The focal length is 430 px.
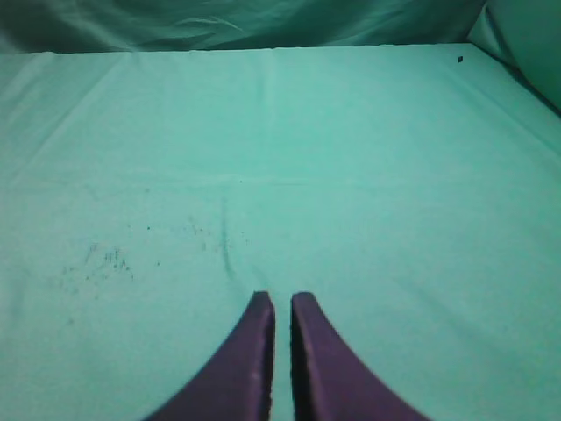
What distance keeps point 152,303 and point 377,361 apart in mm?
149

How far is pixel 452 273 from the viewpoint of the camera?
11.71 inches

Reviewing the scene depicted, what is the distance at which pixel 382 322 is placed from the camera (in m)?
0.270

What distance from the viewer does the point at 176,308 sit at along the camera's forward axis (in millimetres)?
286

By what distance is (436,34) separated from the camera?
0.643m

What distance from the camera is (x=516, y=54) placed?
1.714ft

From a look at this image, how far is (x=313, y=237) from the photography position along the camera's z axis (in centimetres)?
33.2

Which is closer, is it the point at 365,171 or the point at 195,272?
the point at 195,272

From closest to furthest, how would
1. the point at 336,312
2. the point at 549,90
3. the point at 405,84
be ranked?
the point at 336,312, the point at 549,90, the point at 405,84

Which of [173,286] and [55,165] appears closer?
[173,286]

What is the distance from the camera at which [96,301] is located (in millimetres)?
293

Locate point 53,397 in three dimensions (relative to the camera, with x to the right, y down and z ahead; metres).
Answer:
(-0.127, 0.113, 0.241)

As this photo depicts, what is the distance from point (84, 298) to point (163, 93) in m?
0.325

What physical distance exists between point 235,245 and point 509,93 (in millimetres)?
373

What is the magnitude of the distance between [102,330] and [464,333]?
224 mm

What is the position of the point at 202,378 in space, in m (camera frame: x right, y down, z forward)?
(-0.014, 0.032, 0.075)

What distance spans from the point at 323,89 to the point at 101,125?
26.6 cm

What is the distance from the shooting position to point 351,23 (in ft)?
2.128

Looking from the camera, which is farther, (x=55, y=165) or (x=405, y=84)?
(x=405, y=84)

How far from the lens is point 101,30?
0.705m

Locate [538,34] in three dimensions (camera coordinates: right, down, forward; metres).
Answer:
(0.285, -0.179, 0.482)

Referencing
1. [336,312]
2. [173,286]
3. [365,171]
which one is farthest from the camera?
[365,171]

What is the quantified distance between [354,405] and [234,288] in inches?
9.28
